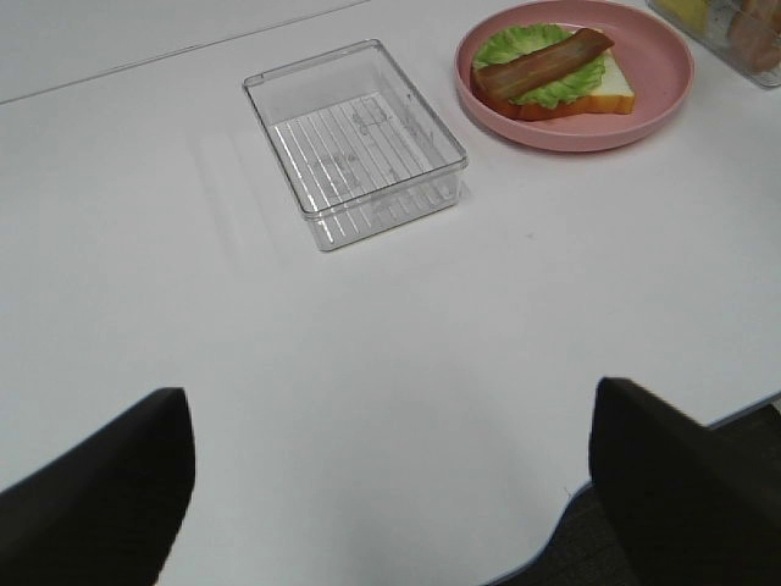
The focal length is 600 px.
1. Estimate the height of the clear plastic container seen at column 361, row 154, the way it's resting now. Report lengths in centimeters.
4.9
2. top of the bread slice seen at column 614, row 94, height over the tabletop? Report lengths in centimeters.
2.5
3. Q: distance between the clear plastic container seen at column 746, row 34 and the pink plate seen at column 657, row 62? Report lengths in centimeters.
7.6
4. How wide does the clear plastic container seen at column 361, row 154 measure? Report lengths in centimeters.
13.8
